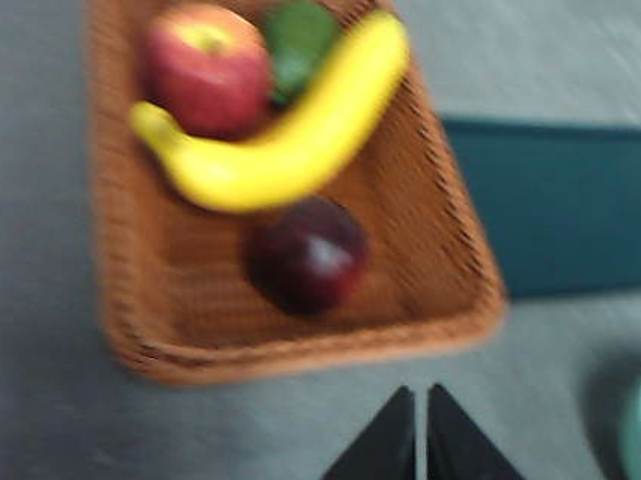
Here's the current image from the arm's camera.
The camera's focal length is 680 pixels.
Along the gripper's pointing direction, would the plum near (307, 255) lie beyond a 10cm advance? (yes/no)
yes
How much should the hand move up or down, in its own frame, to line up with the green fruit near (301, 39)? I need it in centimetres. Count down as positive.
-4.0
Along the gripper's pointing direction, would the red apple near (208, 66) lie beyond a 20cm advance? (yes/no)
yes
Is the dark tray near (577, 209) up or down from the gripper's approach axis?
down
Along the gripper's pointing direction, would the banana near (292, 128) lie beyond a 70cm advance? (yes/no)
no
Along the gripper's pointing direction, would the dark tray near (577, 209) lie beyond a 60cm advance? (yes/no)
no
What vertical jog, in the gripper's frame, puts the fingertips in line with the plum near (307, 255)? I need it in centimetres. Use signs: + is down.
5.2
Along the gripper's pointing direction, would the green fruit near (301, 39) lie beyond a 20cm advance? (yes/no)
yes
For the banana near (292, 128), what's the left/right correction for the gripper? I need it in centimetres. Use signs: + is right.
-7.6
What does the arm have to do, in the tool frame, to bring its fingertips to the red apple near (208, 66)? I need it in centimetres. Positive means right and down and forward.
(-11.5, -3.0, 26.9)
